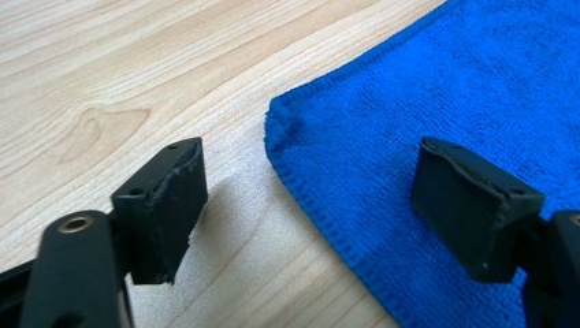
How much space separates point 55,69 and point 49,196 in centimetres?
6.4

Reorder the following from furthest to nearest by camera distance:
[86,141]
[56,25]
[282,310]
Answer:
1. [56,25]
2. [86,141]
3. [282,310]

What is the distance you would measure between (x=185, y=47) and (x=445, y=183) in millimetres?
123

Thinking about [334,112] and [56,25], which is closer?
[334,112]

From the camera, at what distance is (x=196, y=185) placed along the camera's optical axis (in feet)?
0.28

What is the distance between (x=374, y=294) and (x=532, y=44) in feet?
0.40

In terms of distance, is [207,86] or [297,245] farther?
[207,86]

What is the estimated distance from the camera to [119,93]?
4.97 inches

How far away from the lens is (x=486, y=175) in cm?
6.9

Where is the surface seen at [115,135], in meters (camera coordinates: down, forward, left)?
(-0.011, 0.117, 0.069)

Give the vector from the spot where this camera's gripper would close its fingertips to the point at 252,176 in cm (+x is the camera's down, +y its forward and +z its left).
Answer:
(0.9, 0.1, 1.8)

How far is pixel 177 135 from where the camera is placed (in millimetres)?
117

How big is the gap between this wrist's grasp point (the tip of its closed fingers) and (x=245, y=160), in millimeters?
22

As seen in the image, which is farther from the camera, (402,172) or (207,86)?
(207,86)

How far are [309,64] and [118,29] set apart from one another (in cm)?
9.6

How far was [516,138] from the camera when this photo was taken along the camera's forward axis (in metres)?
0.10

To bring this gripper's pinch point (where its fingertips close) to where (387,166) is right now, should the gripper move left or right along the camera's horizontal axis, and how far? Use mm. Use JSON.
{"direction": "right", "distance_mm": 26}

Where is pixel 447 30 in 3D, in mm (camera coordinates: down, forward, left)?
(-58, 128, -69)

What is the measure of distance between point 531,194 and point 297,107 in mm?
69

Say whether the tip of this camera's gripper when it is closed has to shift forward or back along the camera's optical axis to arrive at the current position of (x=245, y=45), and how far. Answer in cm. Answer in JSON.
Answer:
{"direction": "forward", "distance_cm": 3.0}

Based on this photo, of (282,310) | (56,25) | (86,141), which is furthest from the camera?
(56,25)

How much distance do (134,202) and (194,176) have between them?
0.02 metres

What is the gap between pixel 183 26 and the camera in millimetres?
144

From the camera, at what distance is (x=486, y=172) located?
70mm

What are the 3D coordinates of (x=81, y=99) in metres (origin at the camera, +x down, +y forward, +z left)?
(-0.028, 0.125, 0.089)

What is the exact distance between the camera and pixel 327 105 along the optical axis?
104 millimetres

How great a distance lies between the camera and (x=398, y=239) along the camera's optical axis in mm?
86
